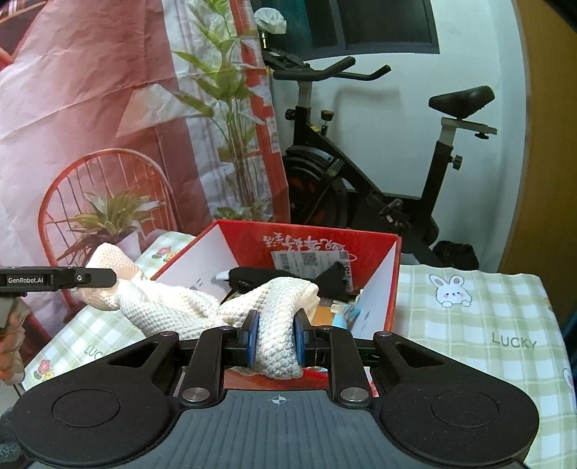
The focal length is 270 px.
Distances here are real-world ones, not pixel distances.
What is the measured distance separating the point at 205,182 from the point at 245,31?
0.600m

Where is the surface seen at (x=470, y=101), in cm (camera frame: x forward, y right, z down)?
(53.9, 56.6, -44.1)

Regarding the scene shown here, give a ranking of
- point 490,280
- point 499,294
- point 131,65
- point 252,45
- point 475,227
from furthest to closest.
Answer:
point 475,227 > point 252,45 > point 131,65 > point 490,280 > point 499,294

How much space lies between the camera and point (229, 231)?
18.44 inches

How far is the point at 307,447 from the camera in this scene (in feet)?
0.135

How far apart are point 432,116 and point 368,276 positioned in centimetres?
97.4

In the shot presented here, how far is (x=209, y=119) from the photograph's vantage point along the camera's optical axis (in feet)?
2.547

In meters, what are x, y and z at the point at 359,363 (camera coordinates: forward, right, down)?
(0.069, 0.023, 0.031)

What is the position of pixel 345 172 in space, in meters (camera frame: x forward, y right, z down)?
(1.057, 0.286, -0.328)

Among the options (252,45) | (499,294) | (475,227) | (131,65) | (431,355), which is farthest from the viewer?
(475,227)

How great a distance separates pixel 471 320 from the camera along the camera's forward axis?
33.7 cm

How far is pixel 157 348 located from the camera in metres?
0.076

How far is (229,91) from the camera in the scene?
79.4cm

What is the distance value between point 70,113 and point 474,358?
93.3 centimetres

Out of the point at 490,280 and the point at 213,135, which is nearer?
the point at 490,280

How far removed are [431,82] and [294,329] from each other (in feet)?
4.032

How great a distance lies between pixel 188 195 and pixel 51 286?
2.228 feet

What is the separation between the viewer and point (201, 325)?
146mm

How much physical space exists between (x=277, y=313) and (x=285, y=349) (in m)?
0.019

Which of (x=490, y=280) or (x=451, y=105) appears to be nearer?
(x=490, y=280)

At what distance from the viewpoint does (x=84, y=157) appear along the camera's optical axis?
0.515 metres

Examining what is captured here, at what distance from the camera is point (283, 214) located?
46.25 inches

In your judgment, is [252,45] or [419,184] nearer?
[252,45]
